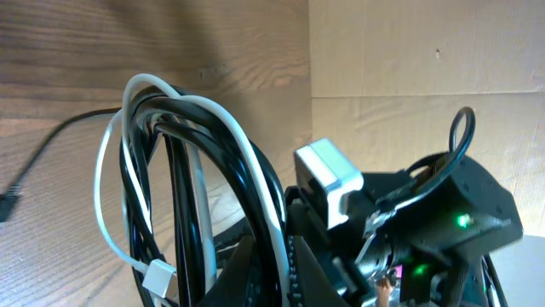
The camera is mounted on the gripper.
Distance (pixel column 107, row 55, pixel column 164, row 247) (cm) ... 27
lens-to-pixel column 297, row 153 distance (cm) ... 17
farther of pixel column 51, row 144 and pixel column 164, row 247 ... pixel column 164, row 247
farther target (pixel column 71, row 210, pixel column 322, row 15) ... pixel column 322, row 15
